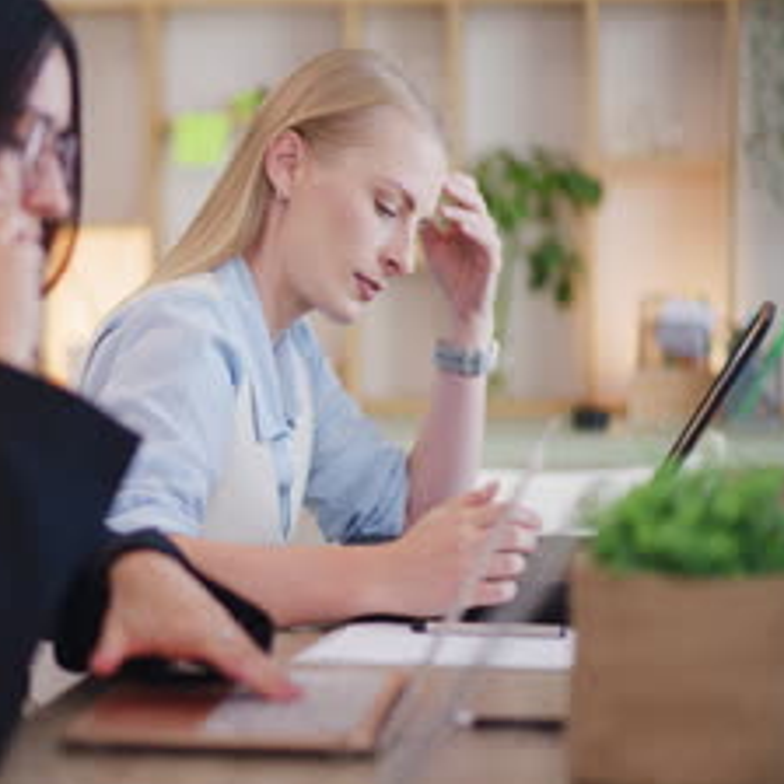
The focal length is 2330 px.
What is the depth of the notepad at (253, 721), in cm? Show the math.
Edge pixels: (79, 712), (394, 710)
Physical size ≈ 22.5 cm
Size in the image = √((394 - 79)² + (712 - 710)²) = 315 px
Depth = focal length × physical size / size in the image = 2330 × 22.5 / 315 = 166.4 cm
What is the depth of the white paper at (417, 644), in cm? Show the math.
Edge pixels: (312, 642), (573, 649)
Physical size ≈ 23.0 cm
Size in the image = √((573 - 312)² + (649 - 642)²) = 261 px
Depth = focal length × physical size / size in the image = 2330 × 23.0 / 261 = 205.3 cm
